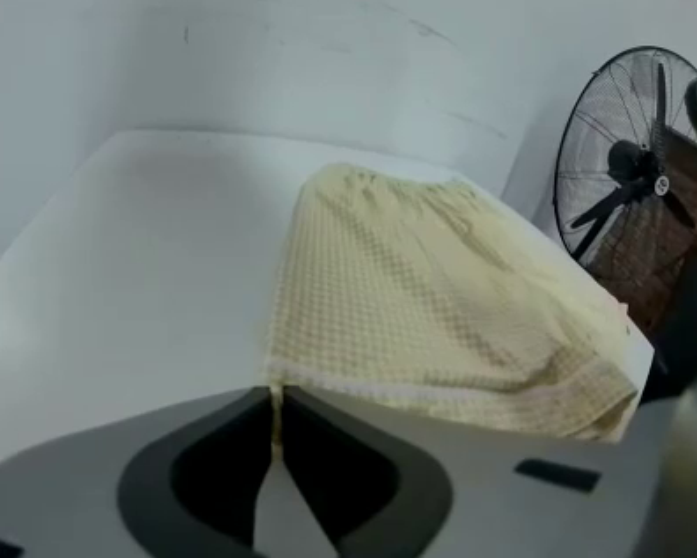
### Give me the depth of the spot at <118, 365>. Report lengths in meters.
0.105

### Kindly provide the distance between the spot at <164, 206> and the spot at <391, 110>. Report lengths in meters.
0.513

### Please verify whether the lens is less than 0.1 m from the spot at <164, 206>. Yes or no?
no

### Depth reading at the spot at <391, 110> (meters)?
0.524

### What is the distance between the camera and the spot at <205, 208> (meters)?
0.228

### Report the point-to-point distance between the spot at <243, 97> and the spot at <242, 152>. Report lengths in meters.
0.132

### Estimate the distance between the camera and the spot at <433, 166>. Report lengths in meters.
0.650

